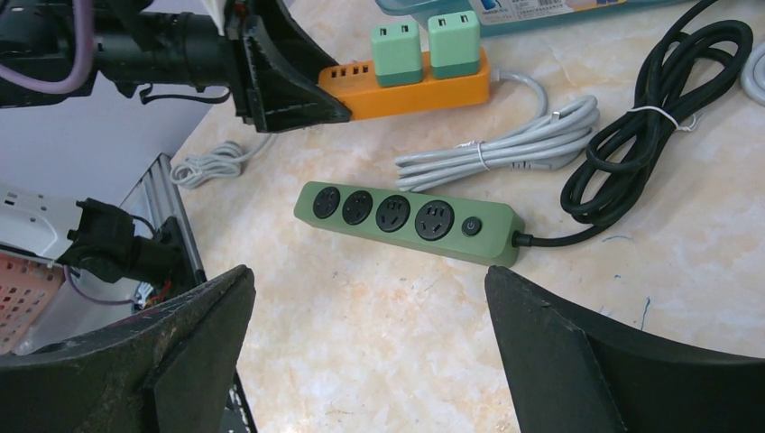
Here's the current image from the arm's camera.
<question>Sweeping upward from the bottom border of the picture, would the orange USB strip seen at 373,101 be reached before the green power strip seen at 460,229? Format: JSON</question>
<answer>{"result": "no"}</answer>
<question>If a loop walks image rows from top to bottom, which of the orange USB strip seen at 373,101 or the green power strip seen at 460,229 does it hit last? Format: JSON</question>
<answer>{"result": "the green power strip"}</answer>
